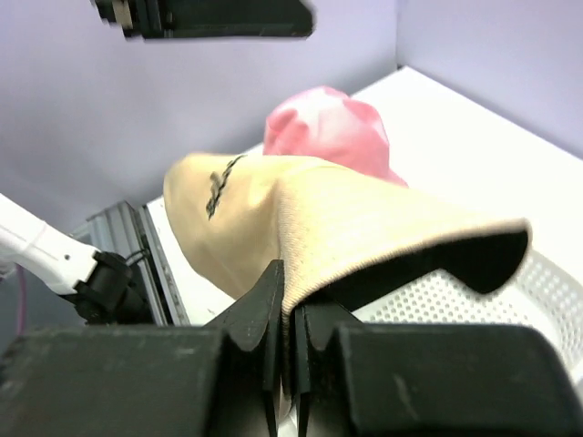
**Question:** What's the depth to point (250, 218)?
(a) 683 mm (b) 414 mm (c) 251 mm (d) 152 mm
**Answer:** (d) 152 mm

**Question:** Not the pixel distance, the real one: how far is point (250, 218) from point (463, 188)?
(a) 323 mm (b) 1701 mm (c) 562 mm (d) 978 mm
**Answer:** (c) 562 mm

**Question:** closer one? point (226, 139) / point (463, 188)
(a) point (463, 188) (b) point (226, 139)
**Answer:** (a) point (463, 188)

